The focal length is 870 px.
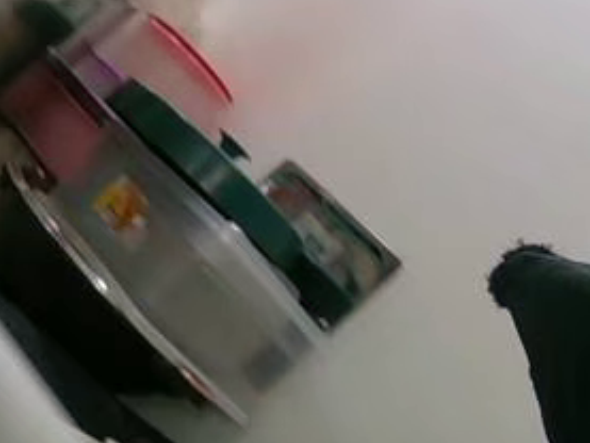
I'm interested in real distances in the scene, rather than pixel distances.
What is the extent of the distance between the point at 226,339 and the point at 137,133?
25.3cm

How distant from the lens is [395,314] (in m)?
1.086

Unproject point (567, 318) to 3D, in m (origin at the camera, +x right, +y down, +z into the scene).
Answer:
(0.029, 0.010, 0.098)

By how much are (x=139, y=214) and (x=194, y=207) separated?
6.9 cm

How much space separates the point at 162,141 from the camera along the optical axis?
966 millimetres

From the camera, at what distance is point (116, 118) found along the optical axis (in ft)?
3.236

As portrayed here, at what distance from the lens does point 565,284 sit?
100 mm

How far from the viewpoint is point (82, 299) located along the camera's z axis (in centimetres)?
89.9

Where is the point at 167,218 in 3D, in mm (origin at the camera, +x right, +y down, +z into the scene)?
(-140, -3, 948)

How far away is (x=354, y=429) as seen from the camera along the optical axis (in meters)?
1.024

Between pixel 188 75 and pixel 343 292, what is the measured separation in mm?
452

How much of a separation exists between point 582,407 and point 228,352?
3.036ft

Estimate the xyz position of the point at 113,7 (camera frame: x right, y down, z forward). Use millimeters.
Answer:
(-252, -299, 1188)

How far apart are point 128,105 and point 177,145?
77mm

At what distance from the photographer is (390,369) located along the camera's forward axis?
3.446ft

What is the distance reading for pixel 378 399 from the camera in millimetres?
1035

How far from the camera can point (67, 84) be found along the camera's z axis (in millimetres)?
1163
